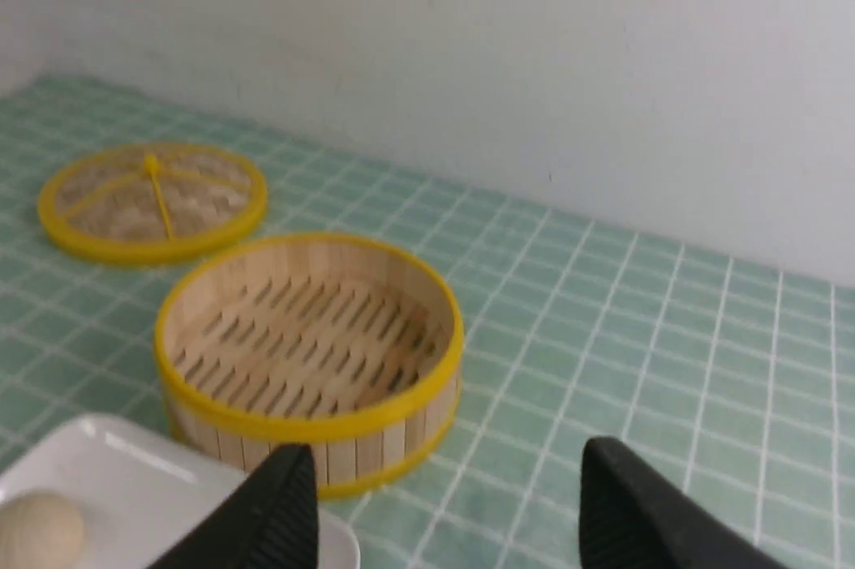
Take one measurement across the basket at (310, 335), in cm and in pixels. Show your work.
True size ≈ 22.7 cm
Edge pixels: (162, 305), (456, 405)
Size in the image = √((456 − 162)² + (405 − 305)²) = 311 px
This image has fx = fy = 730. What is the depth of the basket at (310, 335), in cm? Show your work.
Distance from the camera = focal length × true size ÷ size in the image = 730 × 22.7 ÷ 311 = 53.3 cm
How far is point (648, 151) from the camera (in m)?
0.74
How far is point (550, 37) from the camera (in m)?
0.72
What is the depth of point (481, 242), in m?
0.76
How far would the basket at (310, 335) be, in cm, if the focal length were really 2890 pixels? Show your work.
Distance from the camera = focal length × true size ÷ size in the image = 2890 × 22.7 ÷ 311 = 210.9 cm
